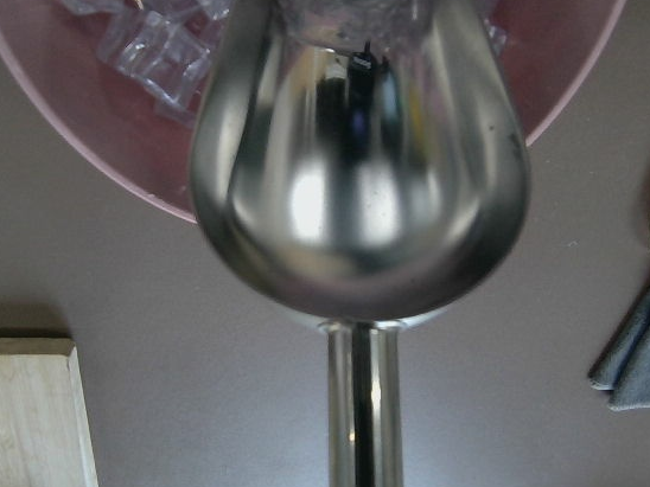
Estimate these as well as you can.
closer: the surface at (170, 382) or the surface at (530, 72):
The surface at (530, 72)
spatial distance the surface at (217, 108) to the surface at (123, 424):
29.0 cm
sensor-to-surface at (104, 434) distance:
36.4 cm
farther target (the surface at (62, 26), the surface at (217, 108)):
The surface at (62, 26)
